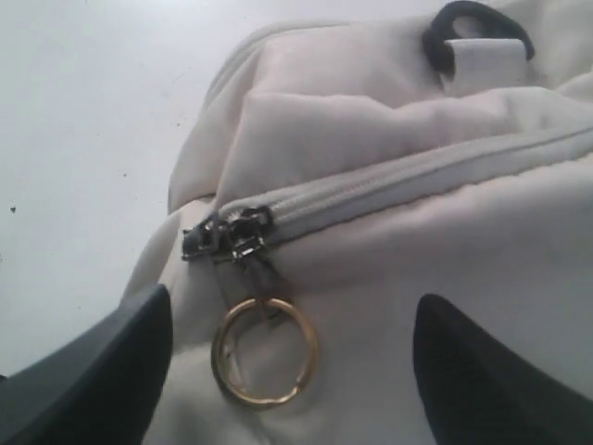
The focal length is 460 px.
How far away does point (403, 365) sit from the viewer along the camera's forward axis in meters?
0.15

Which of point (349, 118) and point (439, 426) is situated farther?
point (349, 118)

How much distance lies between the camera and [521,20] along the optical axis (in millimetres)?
189

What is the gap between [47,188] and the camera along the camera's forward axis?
1.120ft

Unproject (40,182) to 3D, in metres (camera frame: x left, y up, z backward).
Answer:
(0.190, 0.016, -0.345)

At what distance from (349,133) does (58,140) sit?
296 millimetres

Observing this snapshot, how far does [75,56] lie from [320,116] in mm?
323

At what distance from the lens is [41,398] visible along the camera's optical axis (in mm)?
67

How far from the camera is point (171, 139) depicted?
1.115 ft

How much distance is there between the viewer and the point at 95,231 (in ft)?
1.06

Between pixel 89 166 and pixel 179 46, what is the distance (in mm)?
118

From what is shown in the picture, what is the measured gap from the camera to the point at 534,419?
0.07 m

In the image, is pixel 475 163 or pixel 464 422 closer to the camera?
pixel 464 422

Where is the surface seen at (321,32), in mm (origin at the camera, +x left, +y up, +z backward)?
(-9, 60, -161)

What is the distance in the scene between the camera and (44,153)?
352 mm

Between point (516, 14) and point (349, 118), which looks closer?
point (349, 118)

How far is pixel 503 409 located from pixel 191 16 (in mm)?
377
